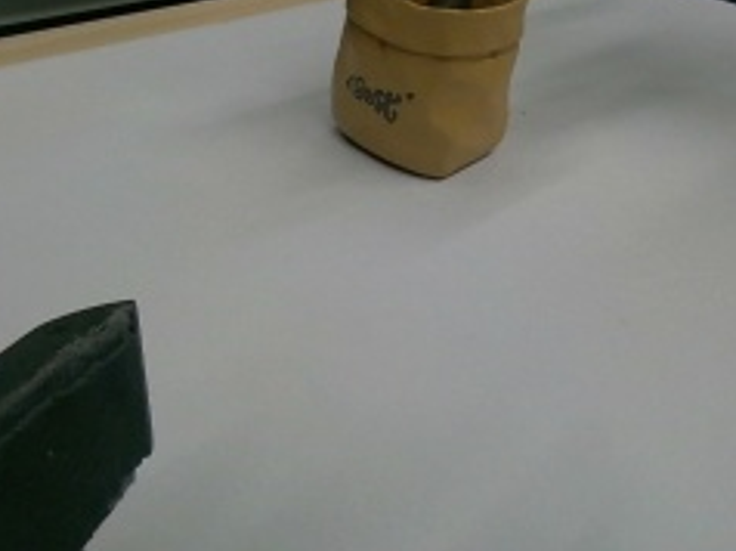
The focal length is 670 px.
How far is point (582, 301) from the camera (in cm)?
24.9
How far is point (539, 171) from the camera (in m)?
0.322
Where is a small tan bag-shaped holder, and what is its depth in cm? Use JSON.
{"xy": [425, 57], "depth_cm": 27.1}
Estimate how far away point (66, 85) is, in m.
0.347
